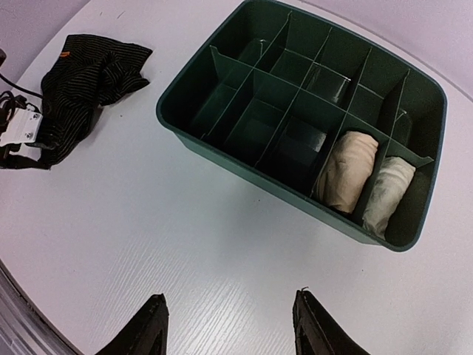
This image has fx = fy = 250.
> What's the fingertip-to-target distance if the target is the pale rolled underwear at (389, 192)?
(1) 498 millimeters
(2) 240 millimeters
(2)
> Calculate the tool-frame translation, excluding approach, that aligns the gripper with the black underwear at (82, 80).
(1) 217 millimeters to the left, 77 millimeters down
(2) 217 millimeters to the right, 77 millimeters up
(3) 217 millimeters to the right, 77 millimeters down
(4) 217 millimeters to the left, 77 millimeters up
(4)
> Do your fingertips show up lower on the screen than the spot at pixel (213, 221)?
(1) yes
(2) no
(1)
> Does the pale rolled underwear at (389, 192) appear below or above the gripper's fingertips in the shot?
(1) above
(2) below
(1)
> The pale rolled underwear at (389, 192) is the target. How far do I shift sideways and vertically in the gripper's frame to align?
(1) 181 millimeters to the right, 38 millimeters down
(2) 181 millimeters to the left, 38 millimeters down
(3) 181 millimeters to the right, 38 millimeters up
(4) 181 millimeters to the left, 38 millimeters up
(1)
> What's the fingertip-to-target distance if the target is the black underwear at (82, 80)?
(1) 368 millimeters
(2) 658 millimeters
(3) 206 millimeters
(1)
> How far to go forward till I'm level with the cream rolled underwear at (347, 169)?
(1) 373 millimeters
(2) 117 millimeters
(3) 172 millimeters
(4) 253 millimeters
(3)
